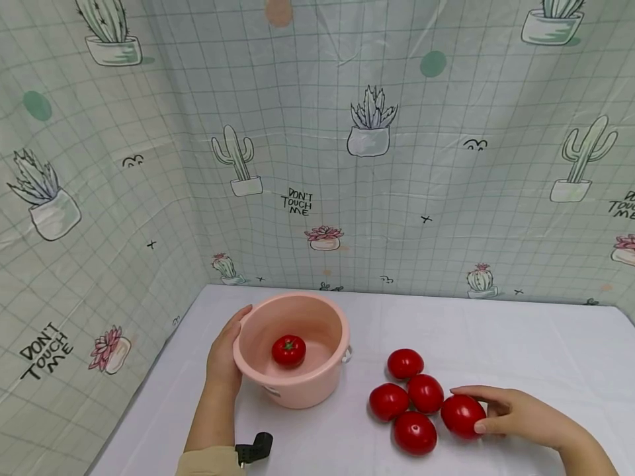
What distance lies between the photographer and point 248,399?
604 mm

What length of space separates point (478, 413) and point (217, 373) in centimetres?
40.5

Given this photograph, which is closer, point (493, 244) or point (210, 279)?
point (493, 244)

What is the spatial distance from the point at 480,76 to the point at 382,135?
16.5cm

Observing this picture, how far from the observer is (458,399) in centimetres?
50.4

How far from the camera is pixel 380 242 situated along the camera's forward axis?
2.264 ft

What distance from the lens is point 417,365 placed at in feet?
1.90

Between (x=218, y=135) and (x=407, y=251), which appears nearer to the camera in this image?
(x=218, y=135)

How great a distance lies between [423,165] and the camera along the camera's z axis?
56.5 centimetres

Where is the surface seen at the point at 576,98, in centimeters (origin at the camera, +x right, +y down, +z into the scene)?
(39.2, -23.5, 46.9)

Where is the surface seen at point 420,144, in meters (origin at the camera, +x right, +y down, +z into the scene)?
(0.176, -0.178, 0.544)

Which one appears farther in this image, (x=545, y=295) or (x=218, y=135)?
(x=545, y=295)

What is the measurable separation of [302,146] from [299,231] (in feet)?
0.66

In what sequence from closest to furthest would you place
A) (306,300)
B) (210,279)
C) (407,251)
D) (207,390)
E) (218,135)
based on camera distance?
1. (207,390)
2. (218,135)
3. (306,300)
4. (407,251)
5. (210,279)

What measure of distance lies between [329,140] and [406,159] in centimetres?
14.2

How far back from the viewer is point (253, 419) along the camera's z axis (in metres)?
0.57

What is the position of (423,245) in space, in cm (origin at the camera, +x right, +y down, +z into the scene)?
(22.9, 1.8, 68.4)

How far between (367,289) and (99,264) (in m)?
0.55

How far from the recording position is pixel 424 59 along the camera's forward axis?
0.46m

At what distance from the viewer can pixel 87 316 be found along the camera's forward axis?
1.545 ft

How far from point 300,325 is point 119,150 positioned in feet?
1.54

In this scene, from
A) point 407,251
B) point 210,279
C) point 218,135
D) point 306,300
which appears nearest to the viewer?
point 218,135

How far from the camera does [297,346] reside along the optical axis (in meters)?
0.63
